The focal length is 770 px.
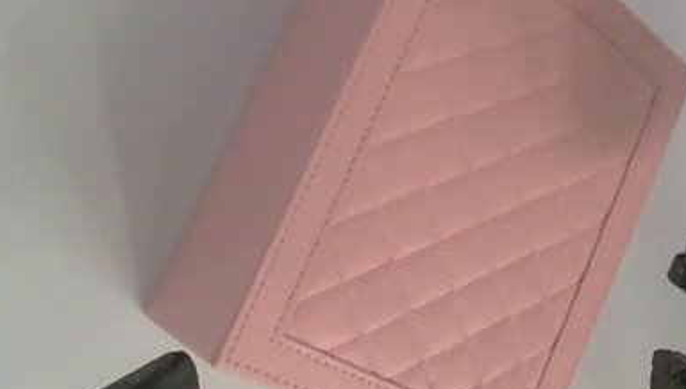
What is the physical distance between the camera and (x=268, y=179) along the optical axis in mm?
324

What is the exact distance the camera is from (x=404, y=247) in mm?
319

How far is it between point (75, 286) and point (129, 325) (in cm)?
3.1

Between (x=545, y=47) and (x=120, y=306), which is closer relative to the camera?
(x=545, y=47)

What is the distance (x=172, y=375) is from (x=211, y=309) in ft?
0.587

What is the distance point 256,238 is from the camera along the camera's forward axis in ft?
1.011

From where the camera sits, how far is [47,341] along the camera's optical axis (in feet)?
1.171

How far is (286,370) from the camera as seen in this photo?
0.973ft

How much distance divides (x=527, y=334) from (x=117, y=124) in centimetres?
21.3

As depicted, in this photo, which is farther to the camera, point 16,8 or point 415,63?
point 16,8

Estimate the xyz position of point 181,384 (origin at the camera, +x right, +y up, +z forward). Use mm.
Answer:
(-29, -34, 139)

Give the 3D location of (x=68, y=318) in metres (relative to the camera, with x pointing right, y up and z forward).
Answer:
(-0.124, -0.057, 0.361)

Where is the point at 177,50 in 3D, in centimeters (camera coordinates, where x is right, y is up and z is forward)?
(-7.6, 6.6, 37.9)

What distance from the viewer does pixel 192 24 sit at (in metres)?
0.382

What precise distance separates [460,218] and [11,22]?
20.6 cm

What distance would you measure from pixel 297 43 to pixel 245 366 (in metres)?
0.161

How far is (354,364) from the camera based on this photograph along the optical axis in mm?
310

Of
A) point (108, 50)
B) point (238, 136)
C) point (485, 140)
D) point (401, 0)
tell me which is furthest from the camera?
point (238, 136)

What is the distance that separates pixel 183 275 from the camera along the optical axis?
35.6 centimetres

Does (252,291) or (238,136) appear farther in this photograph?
(238,136)

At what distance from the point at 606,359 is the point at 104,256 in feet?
1.162

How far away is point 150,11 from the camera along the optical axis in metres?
0.372

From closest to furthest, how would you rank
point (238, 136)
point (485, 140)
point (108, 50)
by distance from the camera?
point (485, 140) < point (108, 50) < point (238, 136)
